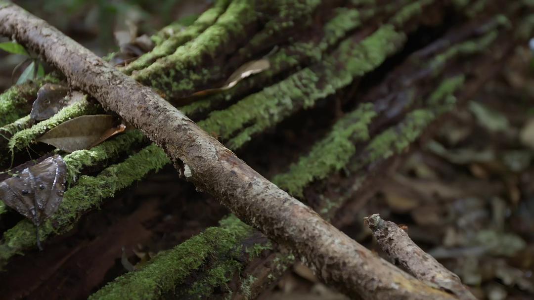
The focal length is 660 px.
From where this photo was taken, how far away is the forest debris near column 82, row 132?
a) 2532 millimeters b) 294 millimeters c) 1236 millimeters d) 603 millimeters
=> d)
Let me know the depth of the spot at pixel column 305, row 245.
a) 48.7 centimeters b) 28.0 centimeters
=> a)
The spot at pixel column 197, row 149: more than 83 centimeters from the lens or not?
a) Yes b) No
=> b)
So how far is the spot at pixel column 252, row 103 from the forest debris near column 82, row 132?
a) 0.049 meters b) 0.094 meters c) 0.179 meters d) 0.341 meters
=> c)
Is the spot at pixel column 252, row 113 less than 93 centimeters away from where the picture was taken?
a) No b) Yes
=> b)
